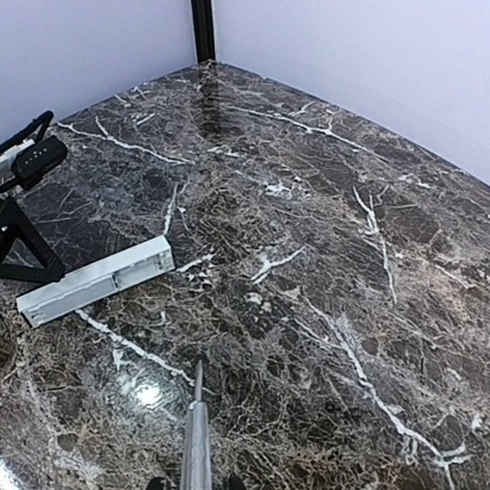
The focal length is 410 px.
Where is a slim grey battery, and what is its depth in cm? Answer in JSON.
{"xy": [196, 440], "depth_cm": 10.6}
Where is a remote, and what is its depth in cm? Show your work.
Position in the image: (97, 280)
Edge pixels: (20, 313), (171, 250)
Apparent size = sqrt((171 - 20)**2 + (313 - 250)**2) = 164 px
True size ~ 15.0 cm
Depth = focal length * true size / apparent size = 410 * 15.0 / 164 = 37.5 cm
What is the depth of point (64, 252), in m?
0.423
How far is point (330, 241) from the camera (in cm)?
40.0
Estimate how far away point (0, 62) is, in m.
0.545
